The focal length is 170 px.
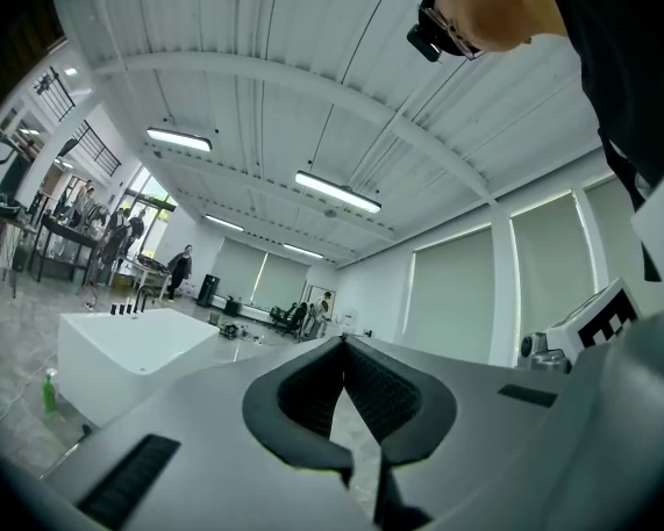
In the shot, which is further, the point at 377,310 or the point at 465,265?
the point at 377,310

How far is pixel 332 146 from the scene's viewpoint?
183.0 centimetres

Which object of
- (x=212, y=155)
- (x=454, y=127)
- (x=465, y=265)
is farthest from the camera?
(x=212, y=155)

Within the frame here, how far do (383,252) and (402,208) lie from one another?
5.260 feet

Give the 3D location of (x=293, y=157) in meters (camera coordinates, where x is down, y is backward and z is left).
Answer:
(-1.467, -2.133, 0.539)

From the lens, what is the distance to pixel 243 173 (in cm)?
266.9

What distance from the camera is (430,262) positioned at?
2.695m

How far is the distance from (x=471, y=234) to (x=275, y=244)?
4.579 m

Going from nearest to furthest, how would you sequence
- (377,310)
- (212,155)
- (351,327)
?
(212,155) < (377,310) < (351,327)

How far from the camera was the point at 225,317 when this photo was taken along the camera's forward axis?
472.8 cm

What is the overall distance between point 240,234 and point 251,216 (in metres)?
0.765

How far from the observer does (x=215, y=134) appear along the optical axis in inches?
74.10

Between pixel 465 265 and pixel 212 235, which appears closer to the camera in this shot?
pixel 465 265

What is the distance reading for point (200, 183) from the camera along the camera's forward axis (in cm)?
328.2

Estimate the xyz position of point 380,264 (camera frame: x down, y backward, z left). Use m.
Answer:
(-0.021, -4.006, -1.136)

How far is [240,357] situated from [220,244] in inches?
133.36

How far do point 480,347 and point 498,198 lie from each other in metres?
1.887

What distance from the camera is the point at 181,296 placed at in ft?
15.713

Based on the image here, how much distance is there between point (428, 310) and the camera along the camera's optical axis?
2.475 meters

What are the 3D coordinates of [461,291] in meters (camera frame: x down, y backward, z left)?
(0.372, -2.044, -1.737)

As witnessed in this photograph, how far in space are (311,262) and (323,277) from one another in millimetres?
580

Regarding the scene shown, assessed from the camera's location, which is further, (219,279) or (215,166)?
(219,279)

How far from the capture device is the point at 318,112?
1.422 m
